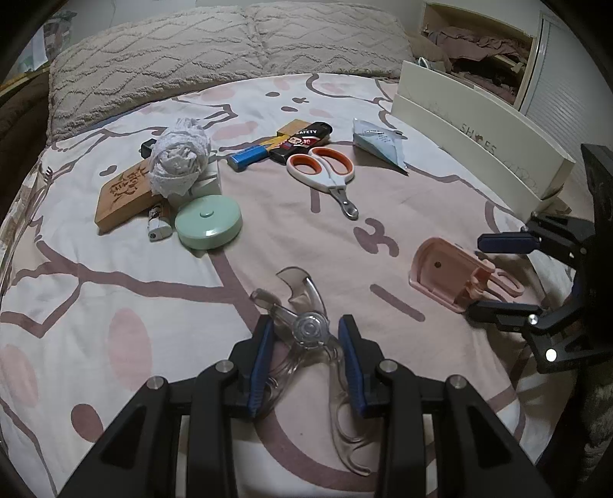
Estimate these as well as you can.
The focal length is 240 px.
Q1. Which object lies further away from the lens, the white box at (479, 139) or the wooden block at (122, 192)?
(A) the wooden block (B) the white box
A1. B

Q2. Which object lies further away from the lens, the spot at (468, 196) or the lighter at (157, 222)?
(A) the lighter at (157, 222) (B) the spot at (468, 196)
A2. B

Q3. Which object lies further away from the lens, the spot at (364, 286) or the black pack at (302, 140)?
(A) the spot at (364, 286) (B) the black pack at (302, 140)
A3. B

Q4. Which object lies further away from the lens, the white cloth ball at (180, 157) or the foil packet at (379, 144)?
(A) the white cloth ball (B) the foil packet
A4. B

